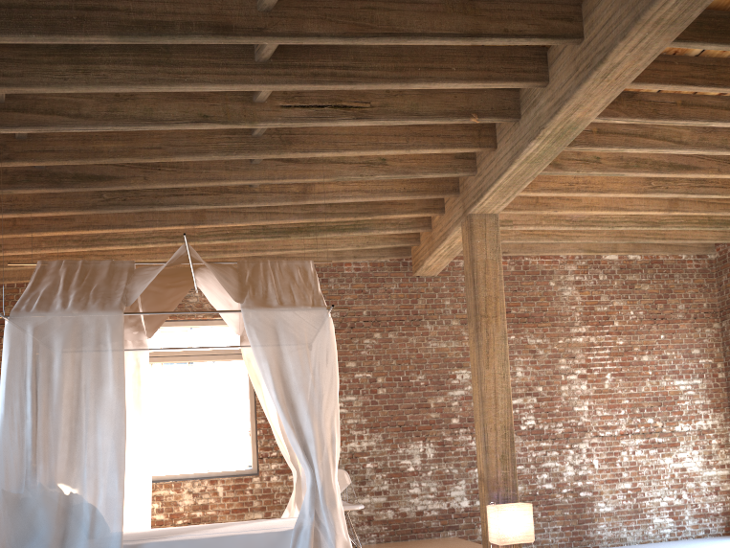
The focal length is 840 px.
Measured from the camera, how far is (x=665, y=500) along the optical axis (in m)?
10.1

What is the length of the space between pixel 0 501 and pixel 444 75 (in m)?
4.03

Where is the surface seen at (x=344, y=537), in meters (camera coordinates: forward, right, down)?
(6.04, -0.15, 1.92)

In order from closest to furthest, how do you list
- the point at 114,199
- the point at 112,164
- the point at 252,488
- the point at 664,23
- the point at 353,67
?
the point at 664,23 < the point at 353,67 < the point at 112,164 < the point at 114,199 < the point at 252,488

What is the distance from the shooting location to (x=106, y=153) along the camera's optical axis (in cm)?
641

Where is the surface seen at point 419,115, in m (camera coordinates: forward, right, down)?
(6.20, 0.39, -1.12)

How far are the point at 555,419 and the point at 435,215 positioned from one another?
325 centimetres

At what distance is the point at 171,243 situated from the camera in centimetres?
870

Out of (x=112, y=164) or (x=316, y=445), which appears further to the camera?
(x=112, y=164)

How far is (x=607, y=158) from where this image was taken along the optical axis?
7.68 m

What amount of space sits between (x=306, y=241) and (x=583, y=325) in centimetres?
365

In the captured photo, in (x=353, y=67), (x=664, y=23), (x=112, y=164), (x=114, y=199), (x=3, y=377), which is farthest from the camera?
(x=114, y=199)

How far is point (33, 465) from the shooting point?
582 cm

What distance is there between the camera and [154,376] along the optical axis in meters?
9.67

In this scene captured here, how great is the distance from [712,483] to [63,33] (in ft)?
29.6

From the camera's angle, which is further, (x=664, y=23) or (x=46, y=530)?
(x=46, y=530)

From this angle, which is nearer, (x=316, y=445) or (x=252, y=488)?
(x=316, y=445)

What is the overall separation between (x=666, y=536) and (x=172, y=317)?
6549mm

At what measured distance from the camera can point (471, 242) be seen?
769 centimetres

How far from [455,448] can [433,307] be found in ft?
5.69

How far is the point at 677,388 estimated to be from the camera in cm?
1047

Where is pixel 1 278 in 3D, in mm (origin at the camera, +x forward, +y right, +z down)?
(9537, -3859, 77)

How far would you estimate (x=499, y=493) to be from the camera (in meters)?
7.20
